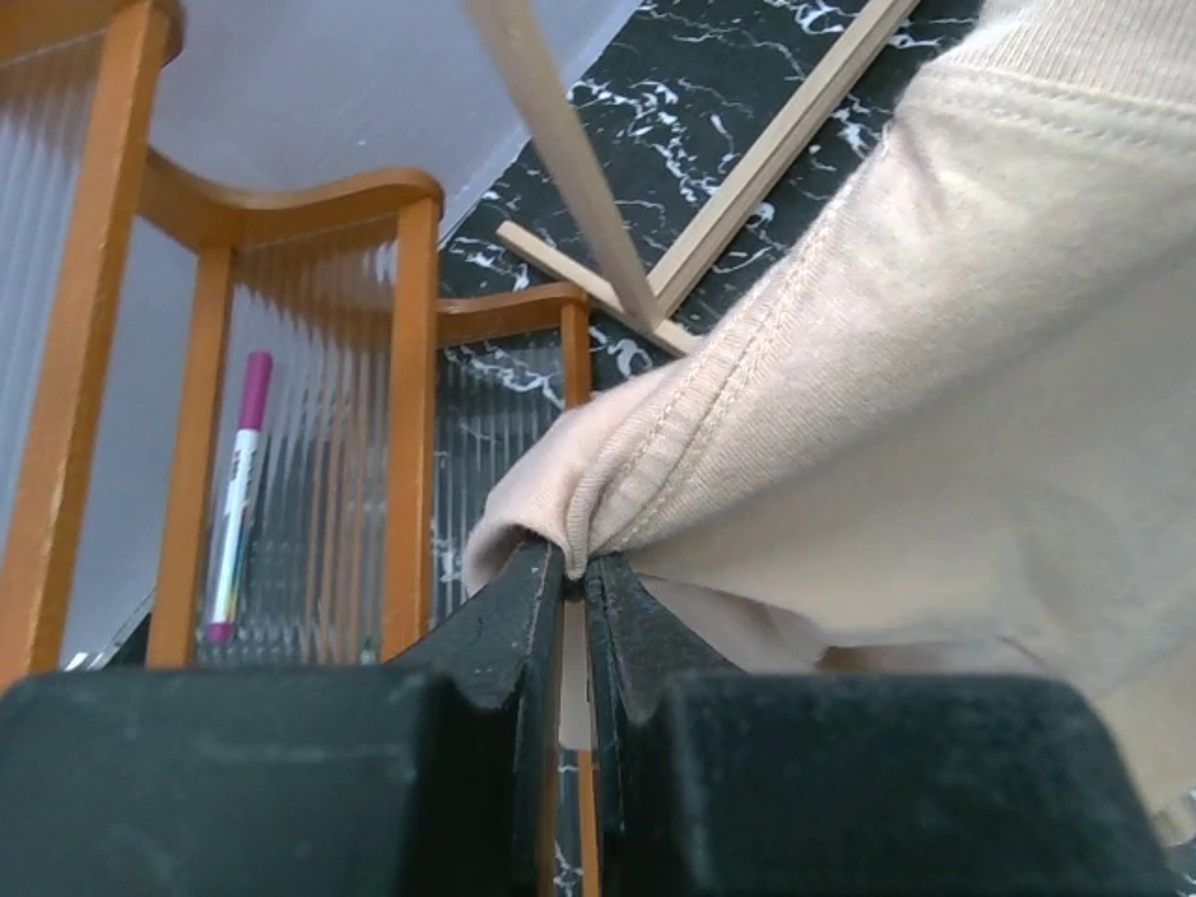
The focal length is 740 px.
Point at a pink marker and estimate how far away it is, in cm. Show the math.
Pixel: (234, 524)
Opposite edges: (217, 641), (259, 351)
Span in pixels = sqrt((259 - 217)^2 + (641 - 351)^2) = 293 px
Real span: about 14.3 cm
Depth = focal length * real span / span in pixels = 740 * 14.3 / 293 = 36.1 cm
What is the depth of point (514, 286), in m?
0.534
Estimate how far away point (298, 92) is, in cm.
44.1
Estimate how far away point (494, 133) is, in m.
0.560
